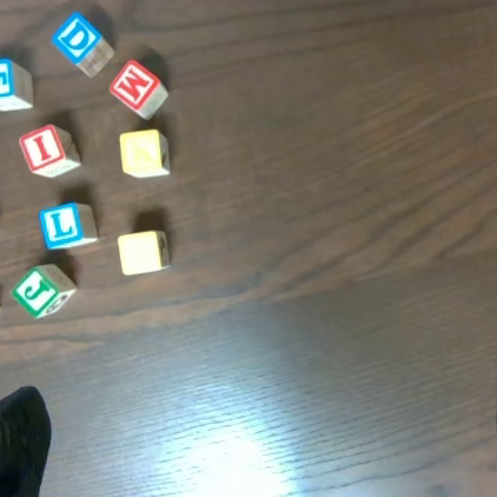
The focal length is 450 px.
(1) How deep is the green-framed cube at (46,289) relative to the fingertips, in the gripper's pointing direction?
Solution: 9.1 in
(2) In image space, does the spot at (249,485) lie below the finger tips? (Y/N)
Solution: Y
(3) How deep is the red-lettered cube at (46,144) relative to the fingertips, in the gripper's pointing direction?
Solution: 10.9 in
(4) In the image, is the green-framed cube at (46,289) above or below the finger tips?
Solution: Above
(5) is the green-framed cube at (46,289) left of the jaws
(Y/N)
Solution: Y
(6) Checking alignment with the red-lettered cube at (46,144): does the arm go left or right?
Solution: Left
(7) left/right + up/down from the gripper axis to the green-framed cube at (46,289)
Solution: Left 6.7 in, down 4.1 in
